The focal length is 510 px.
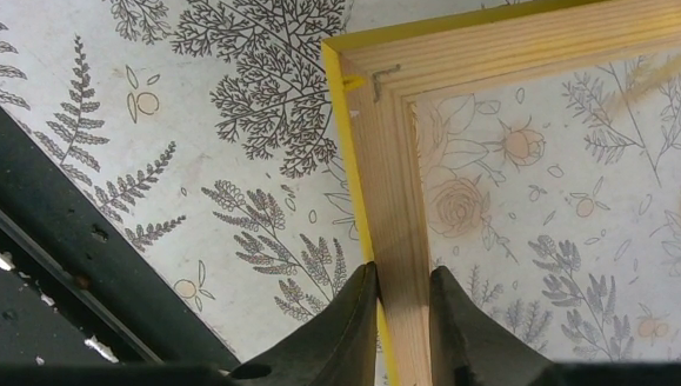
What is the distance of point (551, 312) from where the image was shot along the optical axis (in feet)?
0.789

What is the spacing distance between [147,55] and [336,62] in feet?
0.313

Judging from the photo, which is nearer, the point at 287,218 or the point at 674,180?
the point at 287,218

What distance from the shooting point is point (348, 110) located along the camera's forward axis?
0.117 m

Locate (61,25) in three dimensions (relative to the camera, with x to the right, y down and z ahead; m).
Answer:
(-0.088, -0.053, 0.176)

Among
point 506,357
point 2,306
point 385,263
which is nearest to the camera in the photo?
point 506,357

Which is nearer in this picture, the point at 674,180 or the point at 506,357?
the point at 506,357

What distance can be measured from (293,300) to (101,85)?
0.107m

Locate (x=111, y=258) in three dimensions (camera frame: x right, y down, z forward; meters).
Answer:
(-0.086, 0.025, 0.205)

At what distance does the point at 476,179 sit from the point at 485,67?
0.098 meters

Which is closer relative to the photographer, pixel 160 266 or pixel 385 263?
pixel 385 263

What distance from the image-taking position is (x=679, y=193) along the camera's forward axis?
9.05 inches

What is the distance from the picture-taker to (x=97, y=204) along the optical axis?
194 millimetres

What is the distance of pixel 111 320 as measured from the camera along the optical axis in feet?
0.701

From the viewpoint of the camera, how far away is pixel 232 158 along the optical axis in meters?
0.196

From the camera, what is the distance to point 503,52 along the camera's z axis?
0.120 metres

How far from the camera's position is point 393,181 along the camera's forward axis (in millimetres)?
128

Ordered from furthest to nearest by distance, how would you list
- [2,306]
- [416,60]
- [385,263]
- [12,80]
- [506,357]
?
[2,306] > [12,80] > [385,263] > [416,60] > [506,357]

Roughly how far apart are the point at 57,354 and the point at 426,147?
0.544 feet

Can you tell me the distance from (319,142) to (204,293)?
0.077 meters

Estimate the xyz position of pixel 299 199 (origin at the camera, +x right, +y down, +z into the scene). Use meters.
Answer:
(-0.015, 0.003, 0.204)

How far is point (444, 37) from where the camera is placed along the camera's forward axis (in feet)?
0.374

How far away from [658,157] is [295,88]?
0.553 feet
